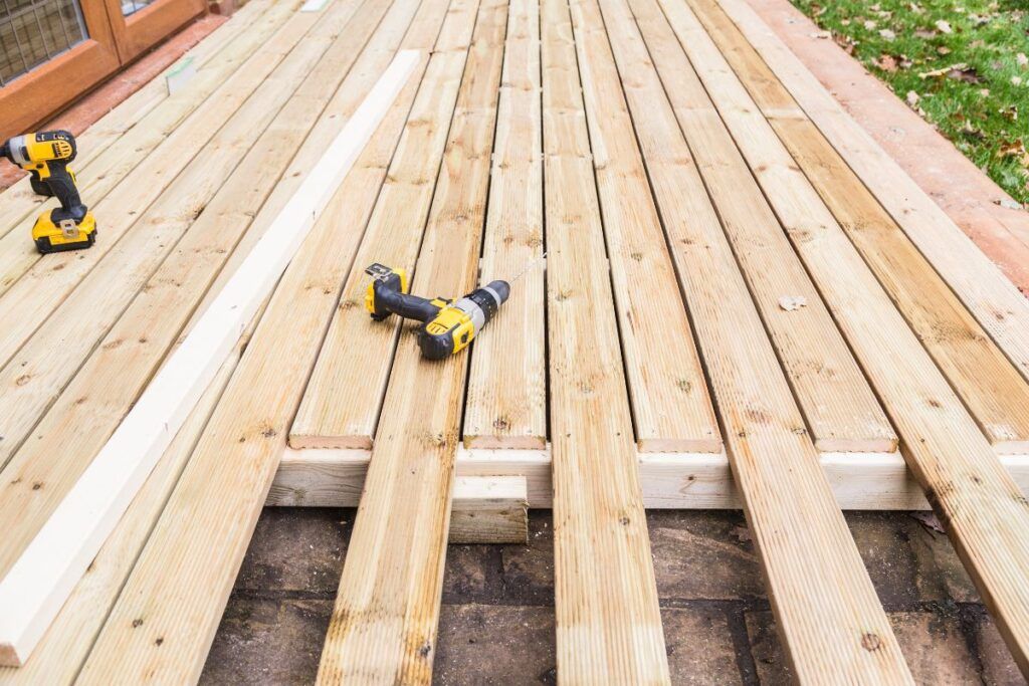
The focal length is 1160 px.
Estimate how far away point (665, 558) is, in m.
1.548
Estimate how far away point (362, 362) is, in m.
1.683
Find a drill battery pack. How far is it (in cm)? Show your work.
Pixel: (62, 232)
Edges: (32, 233), (95, 230)
Span in the image = √((95 − 32)² + (233 − 230)²) = 63 px
Actual span ≈ 10.7 cm
Depth = focal length × actual span / span in the image = 1160 × 10.7 / 63 = 197.0 cm
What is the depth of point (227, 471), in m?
1.500
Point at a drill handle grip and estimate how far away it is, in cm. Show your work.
Pixel: (401, 303)
Edges: (375, 295), (438, 312)
Span in the image = √((438 − 375)² + (312 − 295)²) = 65 px
Actual span ≈ 9.7 cm
Depth = focal length × actual span / span in the image = 1160 × 9.7 / 65 = 173.1 cm
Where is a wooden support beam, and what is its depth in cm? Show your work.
Pixel: (489, 510)
Edges: (451, 513), (528, 507)
Span in the image = √((528 − 451)² + (513 − 507)²) = 77 px
Actual span ≈ 10.2 cm
Depth = focal length × actual span / span in the image = 1160 × 10.2 / 77 = 153.7 cm
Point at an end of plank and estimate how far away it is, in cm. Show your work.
Pixel: (681, 444)
Edges: (636, 445), (724, 445)
Span in the image = 724 − 636 = 88 px
Actual span ≈ 11.7 cm
Depth = focal length × actual span / span in the image = 1160 × 11.7 / 88 = 154.2 cm
